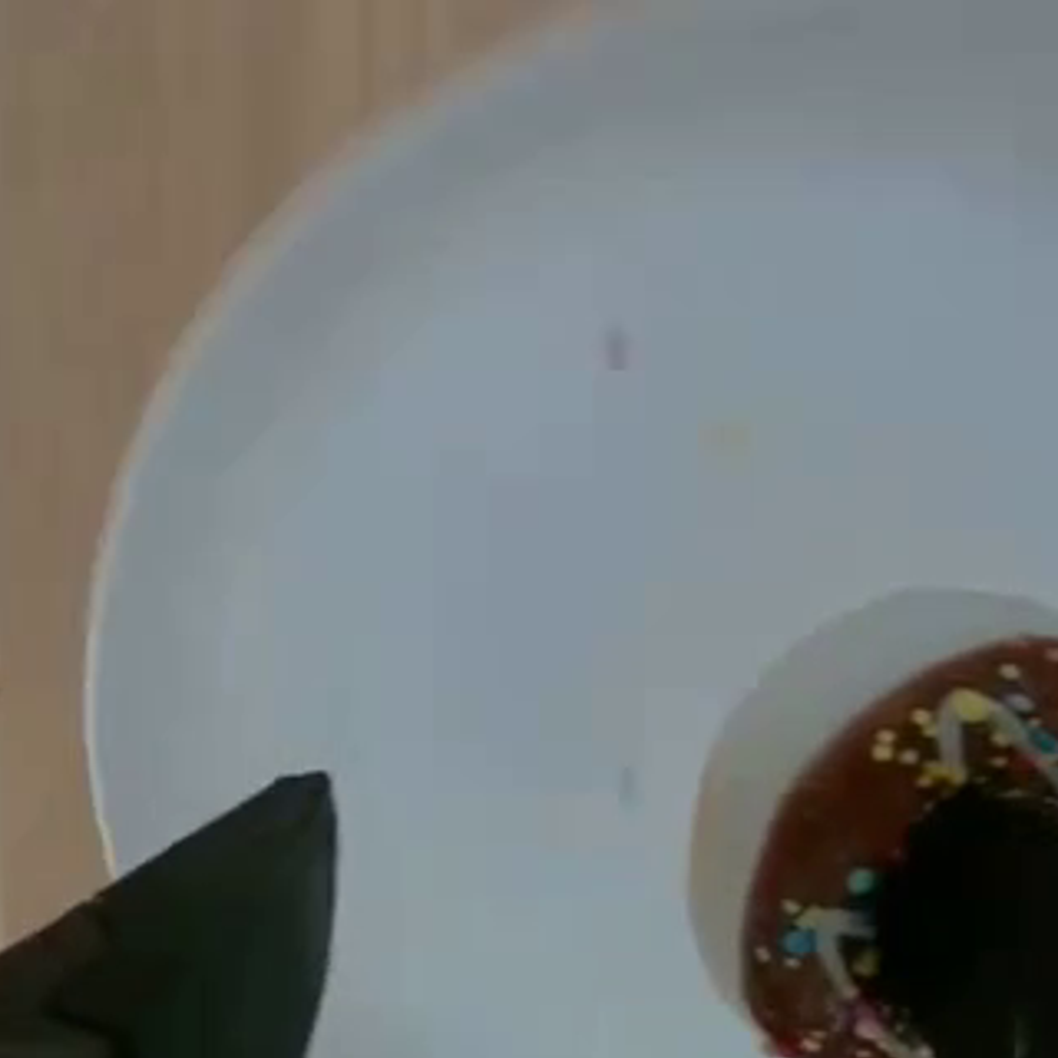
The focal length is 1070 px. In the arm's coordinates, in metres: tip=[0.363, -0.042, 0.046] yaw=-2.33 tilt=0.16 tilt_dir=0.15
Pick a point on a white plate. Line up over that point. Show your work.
White plate: at (828, 302)
Where the gripper would land: (607, 649)
Error right in the image: about 0.027 m
Error up in the image: about 0.049 m
Image right, in the arm's axes = (cos(yaw), sin(yaw)) = (cos(-2.33), sin(-2.33)) = (-0.688, -0.725)
Image up, in the arm's axes = (-sin(yaw), cos(yaw)) = (0.725, -0.688)
Move = error right * image right + error up * image up = 0.027 * (-0.688, -0.725) + 0.049 * (0.725, -0.688) = (0.017, -0.053) m
Goal = tip + move = (0.363, -0.042) + (0.017, -0.053) = (0.380, -0.095) m
Distance to move = sqrt(0.017^2 + (-0.053)^2) = 0.056 m
Lined up already (within 0.02 m)? 0.056 >= 0.02, so no
